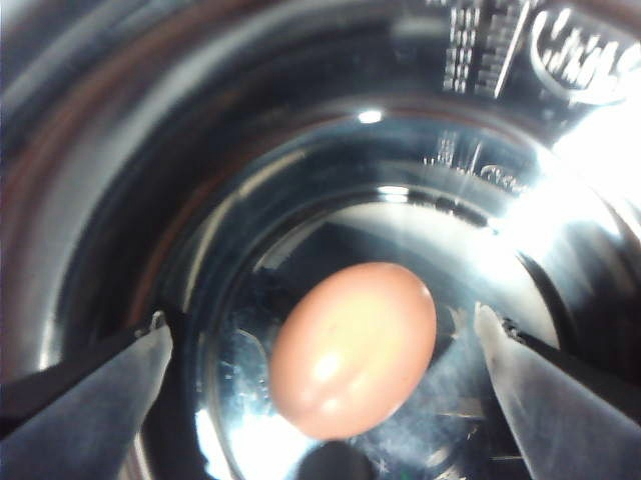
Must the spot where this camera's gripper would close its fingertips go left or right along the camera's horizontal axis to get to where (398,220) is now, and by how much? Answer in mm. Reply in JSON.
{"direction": "right", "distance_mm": 31}

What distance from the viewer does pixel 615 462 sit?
0.082 metres

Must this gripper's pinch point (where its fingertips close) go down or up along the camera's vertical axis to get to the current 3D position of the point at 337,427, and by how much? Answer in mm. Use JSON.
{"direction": "down", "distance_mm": 27}

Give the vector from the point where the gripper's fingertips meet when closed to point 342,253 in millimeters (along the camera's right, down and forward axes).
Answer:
(6, -19, 70)

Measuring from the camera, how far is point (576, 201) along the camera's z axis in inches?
6.08

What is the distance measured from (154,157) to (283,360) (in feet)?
0.244

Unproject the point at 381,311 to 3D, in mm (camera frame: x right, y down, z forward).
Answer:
(14, 20, 123)

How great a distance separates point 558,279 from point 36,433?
0.172 meters

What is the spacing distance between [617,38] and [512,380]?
8.4 centimetres

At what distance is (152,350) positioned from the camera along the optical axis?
0.381ft

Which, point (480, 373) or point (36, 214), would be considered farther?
point (480, 373)

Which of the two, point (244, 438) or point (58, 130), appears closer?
point (58, 130)

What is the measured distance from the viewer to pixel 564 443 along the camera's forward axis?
0.097 metres

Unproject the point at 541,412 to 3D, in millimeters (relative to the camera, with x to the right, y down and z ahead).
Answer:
(49, 40, 104)

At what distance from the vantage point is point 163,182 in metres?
0.151

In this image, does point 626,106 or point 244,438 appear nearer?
point 626,106

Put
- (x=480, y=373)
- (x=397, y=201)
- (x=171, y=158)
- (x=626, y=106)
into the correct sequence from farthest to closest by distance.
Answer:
(x=397, y=201)
(x=480, y=373)
(x=171, y=158)
(x=626, y=106)

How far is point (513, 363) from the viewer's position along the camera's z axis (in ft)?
0.375

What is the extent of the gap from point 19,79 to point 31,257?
4.7cm

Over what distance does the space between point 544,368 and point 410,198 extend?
0.365 ft

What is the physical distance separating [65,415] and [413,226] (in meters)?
0.150

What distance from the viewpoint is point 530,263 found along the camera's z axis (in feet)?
0.614

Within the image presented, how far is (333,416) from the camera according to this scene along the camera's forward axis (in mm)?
125

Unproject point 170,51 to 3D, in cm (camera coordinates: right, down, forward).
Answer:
(-4.1, -4.9, 11.9)

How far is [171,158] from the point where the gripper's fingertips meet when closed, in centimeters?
7.4

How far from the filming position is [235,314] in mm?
196

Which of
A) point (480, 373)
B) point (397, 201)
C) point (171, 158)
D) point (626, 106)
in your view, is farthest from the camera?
point (397, 201)
